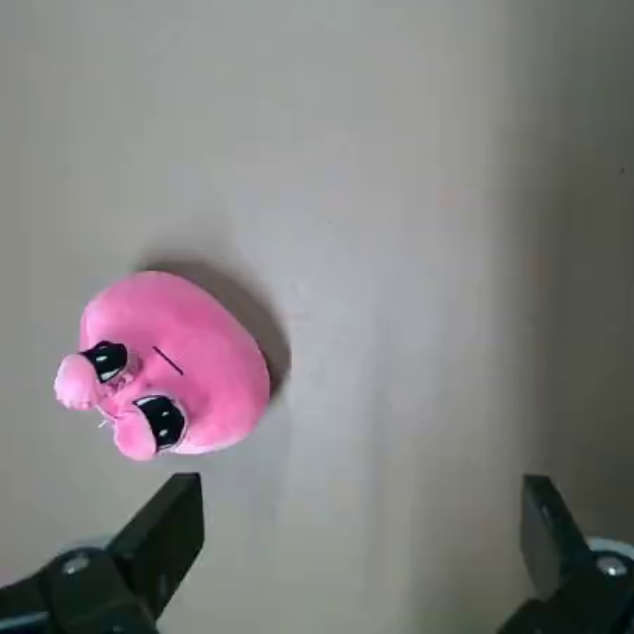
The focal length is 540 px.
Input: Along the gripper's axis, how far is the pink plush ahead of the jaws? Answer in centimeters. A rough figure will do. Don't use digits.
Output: Thirty-one centimetres
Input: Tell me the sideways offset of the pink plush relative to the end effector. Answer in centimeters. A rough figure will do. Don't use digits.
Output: Nineteen centimetres left
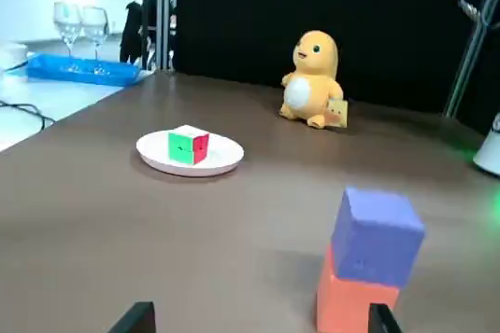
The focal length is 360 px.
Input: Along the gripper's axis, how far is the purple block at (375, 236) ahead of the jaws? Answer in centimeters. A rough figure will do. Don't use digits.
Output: Thirteen centimetres
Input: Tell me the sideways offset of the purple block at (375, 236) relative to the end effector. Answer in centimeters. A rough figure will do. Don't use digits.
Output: Eight centimetres right
